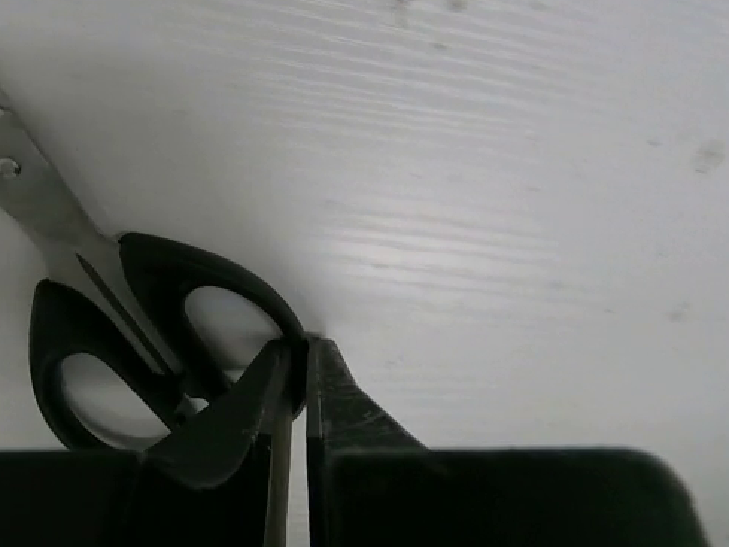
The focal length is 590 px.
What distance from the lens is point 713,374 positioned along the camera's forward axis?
0.175 metres

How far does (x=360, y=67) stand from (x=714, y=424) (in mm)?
157

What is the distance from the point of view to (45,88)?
4.09 inches

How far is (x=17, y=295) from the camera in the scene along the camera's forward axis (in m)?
0.120

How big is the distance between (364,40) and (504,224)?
0.053m

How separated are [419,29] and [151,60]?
0.168ft

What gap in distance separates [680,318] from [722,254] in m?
0.020

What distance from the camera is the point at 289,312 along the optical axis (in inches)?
5.31

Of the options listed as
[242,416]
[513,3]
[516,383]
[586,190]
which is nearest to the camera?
[242,416]

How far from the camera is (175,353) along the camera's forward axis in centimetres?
13.4

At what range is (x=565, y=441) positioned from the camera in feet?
0.577

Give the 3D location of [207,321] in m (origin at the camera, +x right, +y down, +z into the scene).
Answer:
(-0.037, 0.011, 0.135)

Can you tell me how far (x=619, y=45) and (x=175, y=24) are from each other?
3.51 inches

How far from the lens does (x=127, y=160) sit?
0.370 feet

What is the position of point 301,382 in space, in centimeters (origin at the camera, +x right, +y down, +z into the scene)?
(-1.5, 2.6, 13.9)

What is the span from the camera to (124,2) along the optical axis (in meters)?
0.101

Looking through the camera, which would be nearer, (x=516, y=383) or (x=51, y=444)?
(x=51, y=444)

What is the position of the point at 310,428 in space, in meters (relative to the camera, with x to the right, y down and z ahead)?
(-0.008, 0.023, 0.087)

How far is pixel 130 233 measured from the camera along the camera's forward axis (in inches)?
4.67

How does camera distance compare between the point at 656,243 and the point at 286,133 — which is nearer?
the point at 286,133

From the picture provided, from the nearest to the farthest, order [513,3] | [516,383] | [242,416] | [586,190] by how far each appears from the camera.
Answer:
[242,416]
[513,3]
[586,190]
[516,383]

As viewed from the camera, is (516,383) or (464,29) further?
(516,383)
